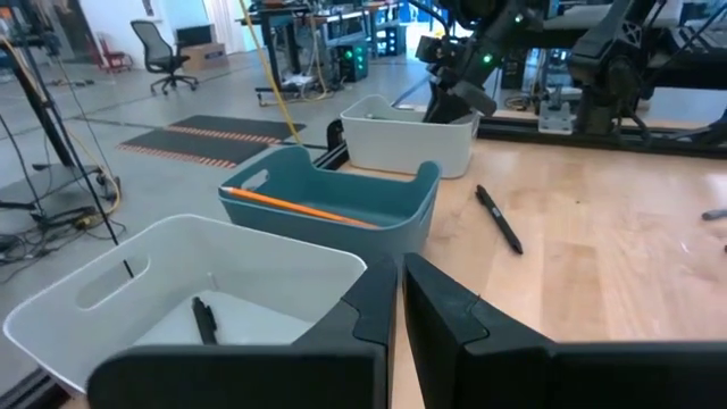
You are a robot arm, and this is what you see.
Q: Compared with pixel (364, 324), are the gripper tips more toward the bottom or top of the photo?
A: top
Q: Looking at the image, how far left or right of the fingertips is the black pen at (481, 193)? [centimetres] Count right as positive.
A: 13.4
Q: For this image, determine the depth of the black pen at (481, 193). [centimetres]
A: 46.5
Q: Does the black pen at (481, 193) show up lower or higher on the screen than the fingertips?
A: higher
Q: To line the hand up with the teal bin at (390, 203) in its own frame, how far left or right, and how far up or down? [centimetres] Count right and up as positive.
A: 1.6, -8.4
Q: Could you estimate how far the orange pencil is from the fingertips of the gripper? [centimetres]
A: 28.4
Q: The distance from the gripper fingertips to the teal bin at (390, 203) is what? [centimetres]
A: 31.3
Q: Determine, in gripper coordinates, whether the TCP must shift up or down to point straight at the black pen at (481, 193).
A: down
